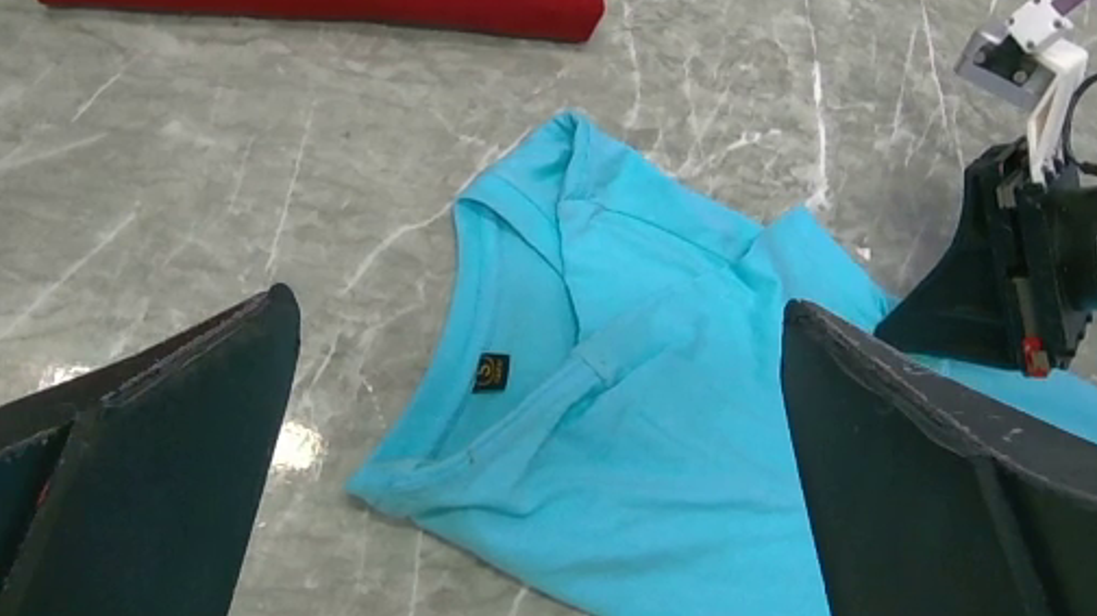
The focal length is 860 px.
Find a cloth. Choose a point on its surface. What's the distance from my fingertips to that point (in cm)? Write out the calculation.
Where the fingertips would meet: pixel (535, 318), depth ~ 14.9 cm
Cloth: pixel (623, 477), depth ~ 38.8 cm
Ahead = object depth - fingertip depth = 38.8 - 14.9 = 23.9 cm
Right of the fingertips ~ 3.1 cm
Down from the fingertips ~ 10.1 cm
Total distance = sqrt(ahead**2 + right**2 + down**2) = sqrt(23.9**2 + 3.1**2 + 10.1**2) = 26.1 cm
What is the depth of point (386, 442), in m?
0.361
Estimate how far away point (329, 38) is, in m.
0.427
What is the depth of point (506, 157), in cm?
43.5
